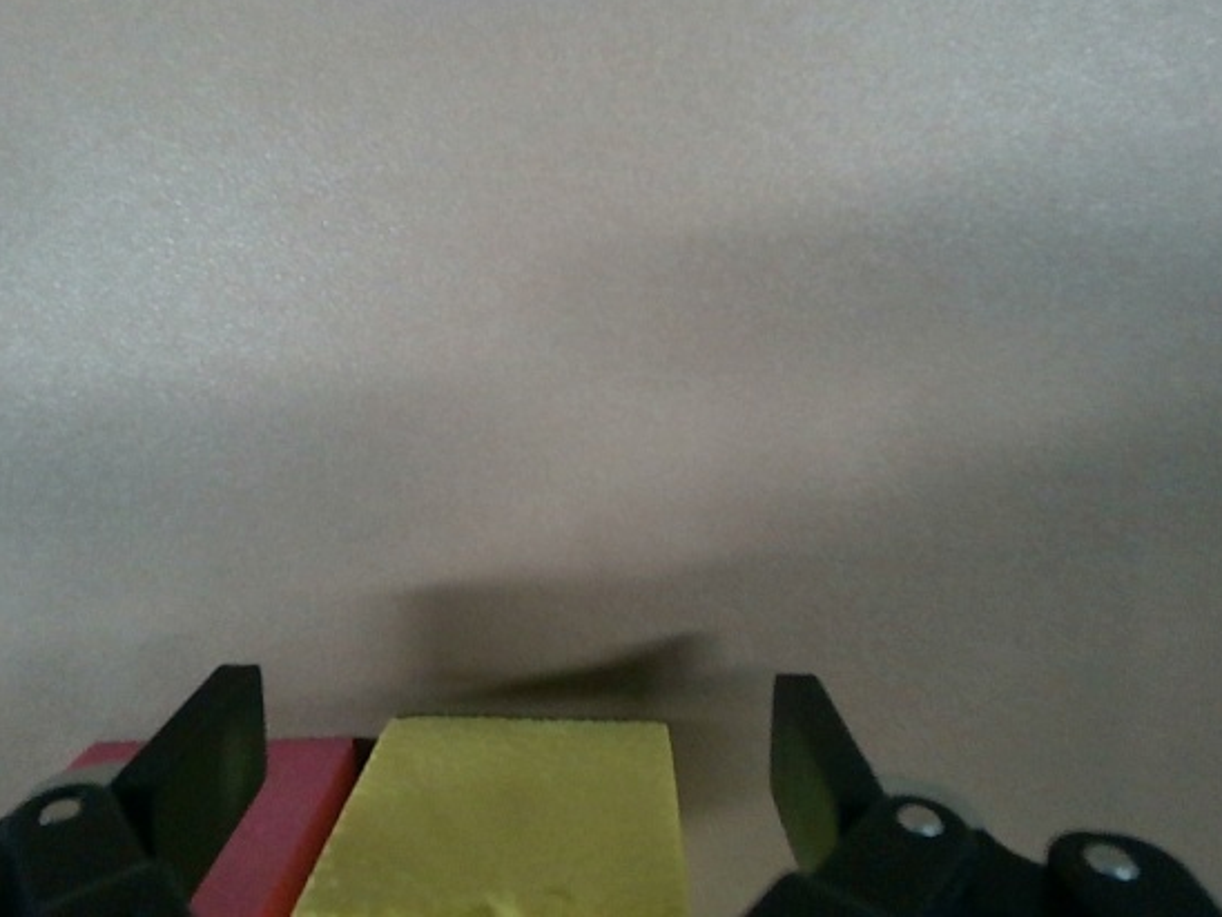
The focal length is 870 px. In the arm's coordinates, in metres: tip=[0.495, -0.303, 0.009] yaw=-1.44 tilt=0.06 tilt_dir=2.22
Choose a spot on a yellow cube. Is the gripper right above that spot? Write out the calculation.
Yellow cube: pixel (502, 817)
Where the gripper would land: (527, 680)
Error right in the image ≈ -0.001 m
Error up in the image ≈ -0.011 m
Image right, in the arm's axes = (cos(yaw), sin(yaw)) = (cos(-1.44), sin(-1.44)) = (0.130, -0.991)
Image up, in the arm's axes = (-sin(yaw), cos(yaw)) = (0.991, 0.130)
Move = error right · image right + error up · image up = -0.001 · (0.130, -0.991) + (-0.011) · (0.991, 0.130) = (-0.011, 0.000) m
Target = tip + move = (0.495, -0.303) + (-0.011, 0.000) = (0.484, -0.303) m
Length of the move = √((-0.011)² + 0.000²) = 0.011 m
Lined up (within 0.02 m)? 0.011 < 0.02, so yes
